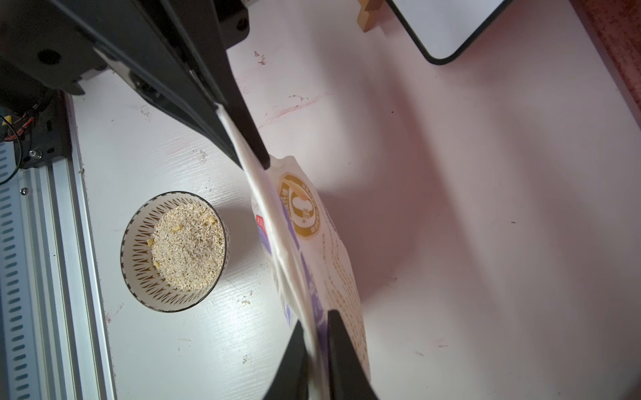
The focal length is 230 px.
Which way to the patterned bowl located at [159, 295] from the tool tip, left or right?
Left.

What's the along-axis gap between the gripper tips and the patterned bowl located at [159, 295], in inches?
4.1 in.

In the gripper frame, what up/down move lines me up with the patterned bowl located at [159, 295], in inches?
Down by 4.2 in.

